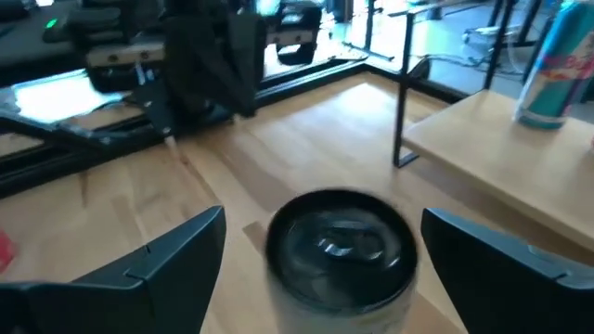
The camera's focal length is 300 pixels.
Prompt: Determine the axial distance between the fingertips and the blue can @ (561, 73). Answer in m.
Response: It's 0.233 m.

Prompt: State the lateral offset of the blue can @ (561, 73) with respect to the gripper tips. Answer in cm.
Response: Around 26.1 cm right.

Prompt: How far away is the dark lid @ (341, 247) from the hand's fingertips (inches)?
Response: Distance is 0.4 in.

